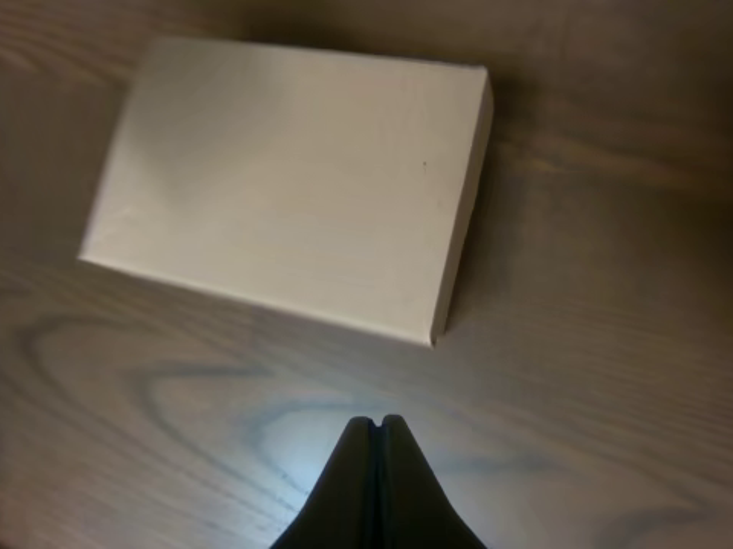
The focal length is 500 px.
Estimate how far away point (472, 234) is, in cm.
33.1
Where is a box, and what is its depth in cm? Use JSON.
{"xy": [287, 197], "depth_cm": 24.9}
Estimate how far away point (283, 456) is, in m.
0.337
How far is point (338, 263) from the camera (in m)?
0.239
